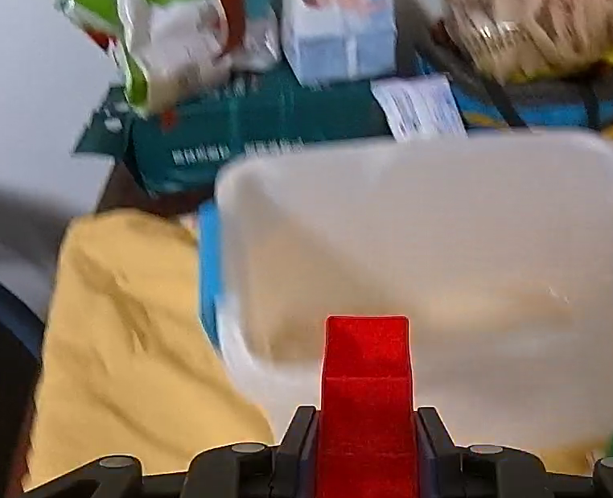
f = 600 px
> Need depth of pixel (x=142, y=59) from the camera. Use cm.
The camera sees pixel (x=142, y=59) at a depth of 53 cm.
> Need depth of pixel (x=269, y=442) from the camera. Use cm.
The camera sees pixel (x=269, y=442) at a depth of 37 cm.
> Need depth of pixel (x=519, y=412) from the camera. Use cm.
The camera sees pixel (x=519, y=412) at a depth of 30 cm.
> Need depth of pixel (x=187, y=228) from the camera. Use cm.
The camera sees pixel (x=187, y=228) at a depth of 55 cm.
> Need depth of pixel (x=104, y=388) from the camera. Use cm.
The camera sees pixel (x=104, y=388) at a depth of 40 cm.
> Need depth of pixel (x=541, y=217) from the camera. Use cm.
The camera sees pixel (x=541, y=217) at a depth of 43 cm.
